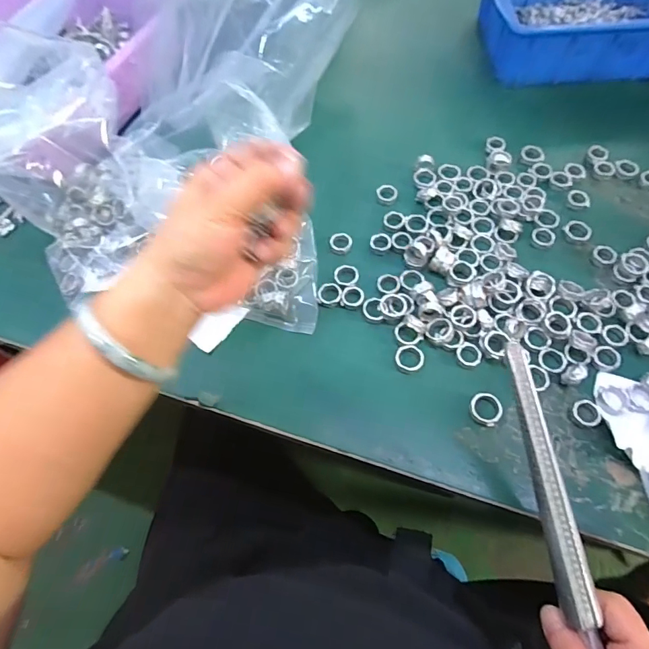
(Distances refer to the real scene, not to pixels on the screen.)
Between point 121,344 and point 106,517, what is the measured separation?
0.937 metres

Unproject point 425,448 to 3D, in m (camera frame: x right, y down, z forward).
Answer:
(0.078, 0.095, 0.325)

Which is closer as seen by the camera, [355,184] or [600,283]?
[600,283]

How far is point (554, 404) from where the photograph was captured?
1.103 feet

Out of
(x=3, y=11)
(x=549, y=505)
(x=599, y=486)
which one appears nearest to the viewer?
(x=549, y=505)

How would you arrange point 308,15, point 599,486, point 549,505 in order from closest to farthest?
point 549,505
point 599,486
point 308,15

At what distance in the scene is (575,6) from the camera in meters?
0.528

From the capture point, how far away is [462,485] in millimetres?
315

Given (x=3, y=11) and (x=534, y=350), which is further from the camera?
(x=3, y=11)

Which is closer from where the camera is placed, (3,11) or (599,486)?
(599,486)

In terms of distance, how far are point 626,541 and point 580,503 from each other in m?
0.035

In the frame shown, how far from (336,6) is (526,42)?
0.235m

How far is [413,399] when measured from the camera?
1.123ft

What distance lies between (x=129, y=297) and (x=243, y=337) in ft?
0.483

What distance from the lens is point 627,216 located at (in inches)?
16.49

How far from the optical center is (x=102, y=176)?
0.423m

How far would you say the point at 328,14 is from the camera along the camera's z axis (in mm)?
357

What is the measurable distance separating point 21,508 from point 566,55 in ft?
2.111

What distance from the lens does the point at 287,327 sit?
37.6 centimetres

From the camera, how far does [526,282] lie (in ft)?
1.204

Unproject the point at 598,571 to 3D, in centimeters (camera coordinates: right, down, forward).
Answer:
(55.9, 50.4, 85.1)

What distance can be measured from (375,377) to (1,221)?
0.414 meters

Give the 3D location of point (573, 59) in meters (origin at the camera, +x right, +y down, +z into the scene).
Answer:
(0.285, -0.301, 0.474)
